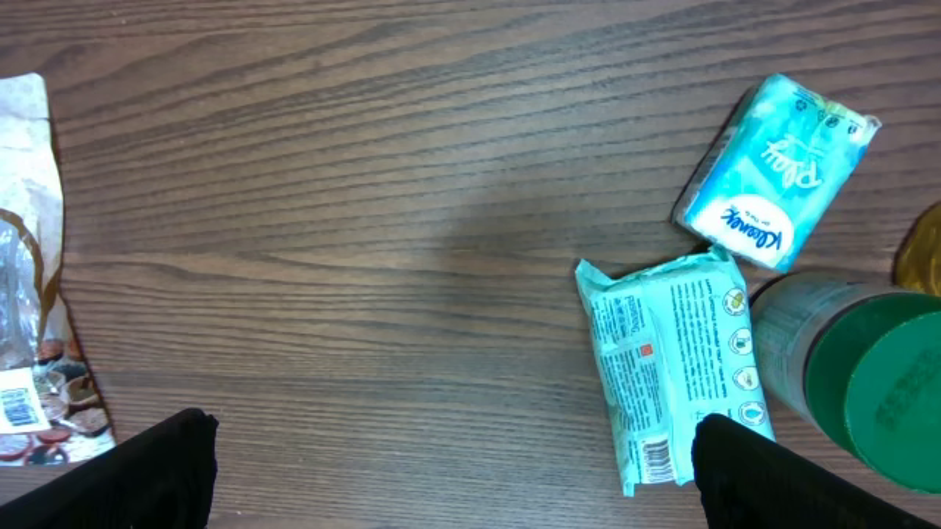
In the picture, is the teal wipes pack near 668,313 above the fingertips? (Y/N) Y.
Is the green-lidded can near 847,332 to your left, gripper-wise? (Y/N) N
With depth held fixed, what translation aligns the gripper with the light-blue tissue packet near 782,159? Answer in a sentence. Translate 13.7 cm to the right and 2.7 cm up.
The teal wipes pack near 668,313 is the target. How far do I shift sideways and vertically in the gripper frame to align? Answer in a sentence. To line the gripper up with the teal wipes pack near 668,313 in its own frame, it should move 9.2 cm to the right and 4.1 cm down.
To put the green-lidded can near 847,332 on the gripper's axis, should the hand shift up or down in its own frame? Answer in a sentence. In the tool frame, the vertical direction toward the green-lidded can near 847,332 is down.
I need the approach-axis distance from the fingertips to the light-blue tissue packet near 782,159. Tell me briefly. Around 13.5 cm to go.
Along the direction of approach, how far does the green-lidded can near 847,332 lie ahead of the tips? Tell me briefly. Approx. 7.3 cm.
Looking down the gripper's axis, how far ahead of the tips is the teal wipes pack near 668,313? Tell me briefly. Something like 11.7 cm.
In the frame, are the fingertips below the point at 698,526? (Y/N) N.
